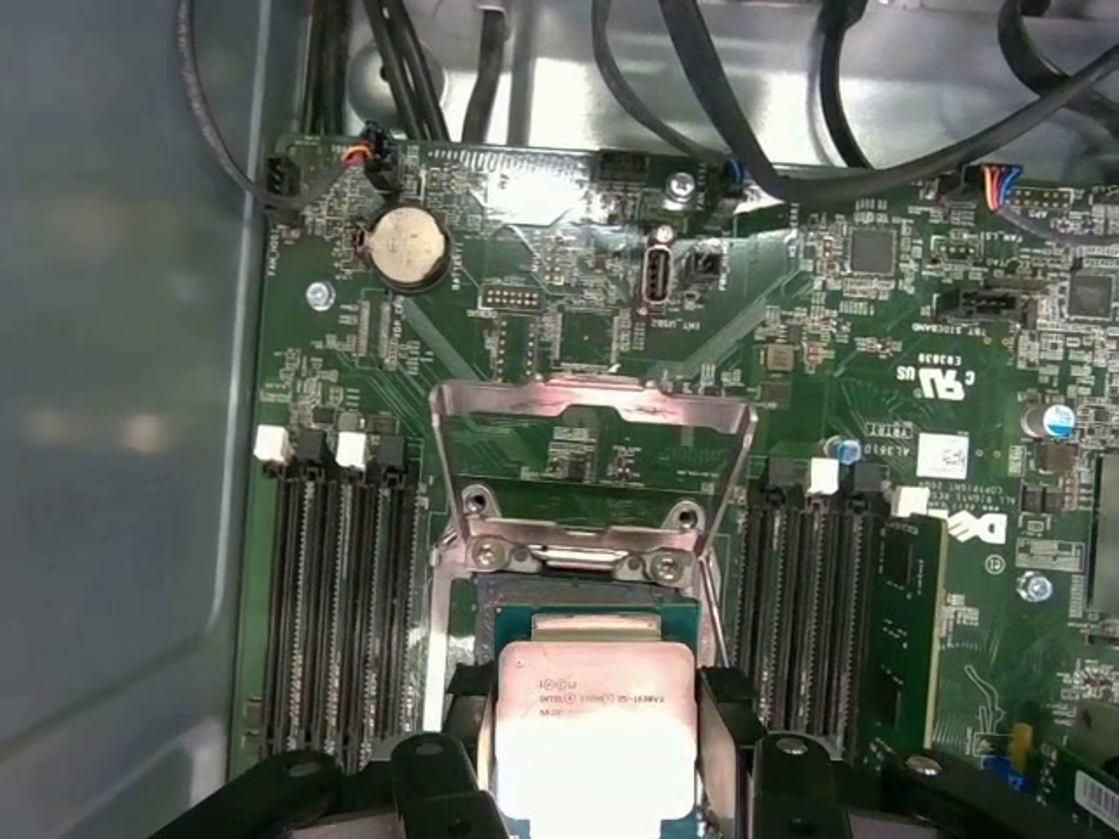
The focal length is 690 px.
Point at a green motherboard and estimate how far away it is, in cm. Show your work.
Position in the image: (915, 353)
Edges: (261, 458), (1107, 458)
Apparent span = 1107 - 261 = 846 px
True span ~ 21.9 cm
Depth = focal length * true span / apparent span = 690 * 21.9 / 846 = 17.9 cm
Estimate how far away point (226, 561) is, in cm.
18.3
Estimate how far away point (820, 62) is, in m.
0.20
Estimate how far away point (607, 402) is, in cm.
18.1
